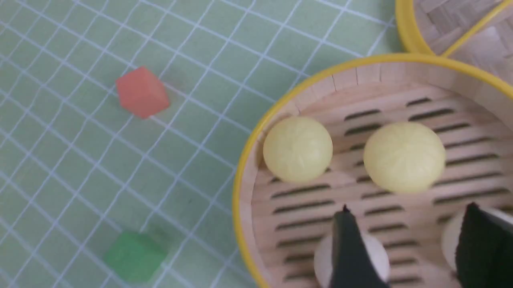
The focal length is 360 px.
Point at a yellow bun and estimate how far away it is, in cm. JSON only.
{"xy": [298, 145], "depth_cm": 26.8}
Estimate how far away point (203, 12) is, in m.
0.413
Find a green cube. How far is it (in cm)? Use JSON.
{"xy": [134, 256], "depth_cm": 32.4}
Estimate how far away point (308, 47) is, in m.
0.353
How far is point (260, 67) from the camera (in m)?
0.366
